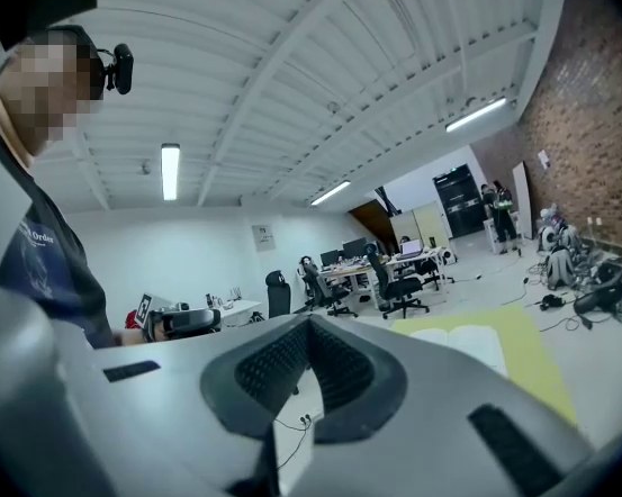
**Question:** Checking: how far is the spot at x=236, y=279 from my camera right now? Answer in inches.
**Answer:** Around 126.7 in.

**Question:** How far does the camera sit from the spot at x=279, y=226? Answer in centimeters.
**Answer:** Around 411.5 cm.

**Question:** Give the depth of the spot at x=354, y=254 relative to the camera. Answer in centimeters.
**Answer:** Around 378.5 cm.

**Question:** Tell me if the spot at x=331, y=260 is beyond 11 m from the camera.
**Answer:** No.

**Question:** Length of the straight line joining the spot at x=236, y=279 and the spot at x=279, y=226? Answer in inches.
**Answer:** Around 64.0 in.

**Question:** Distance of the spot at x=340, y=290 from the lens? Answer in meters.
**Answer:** Around 2.843 m.

